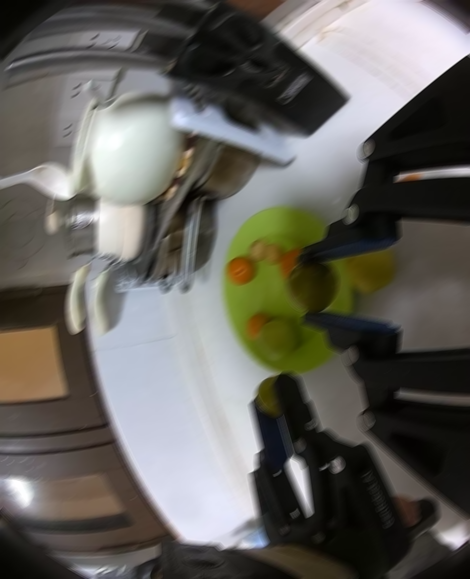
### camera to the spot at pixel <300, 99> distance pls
Measured from the camera, the spot at pixel <300, 99> is 7.1 inches away.

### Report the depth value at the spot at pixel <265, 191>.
From where the picture was taken, the spot at pixel <265, 191> is about 12.3 inches away.

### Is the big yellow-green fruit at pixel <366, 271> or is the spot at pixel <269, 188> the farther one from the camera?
Of the big yellow-green fruit at pixel <366, 271> and the spot at pixel <269, 188>, the one farther from the camera is the spot at pixel <269, 188>.

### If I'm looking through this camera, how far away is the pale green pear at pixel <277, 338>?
The z-distance from the camera to the pale green pear at pixel <277, 338> is 10.3 inches.

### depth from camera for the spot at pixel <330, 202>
Along the camera's viewing axis, the spot at pixel <330, 202> is 9.3 inches out.

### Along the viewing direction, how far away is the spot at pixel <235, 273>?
The camera is separated from the spot at pixel <235, 273> by 12.4 inches.

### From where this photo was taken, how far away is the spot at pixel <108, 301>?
The spot at pixel <108, 301> has a depth from the camera of 17.0 inches.

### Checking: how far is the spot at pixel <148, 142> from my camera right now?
From the look of it, the spot at pixel <148, 142> is 6.9 inches from the camera.

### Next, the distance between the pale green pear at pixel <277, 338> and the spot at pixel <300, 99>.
The straight-line distance between the pale green pear at pixel <277, 338> and the spot at pixel <300, 99> is 11.3 inches.

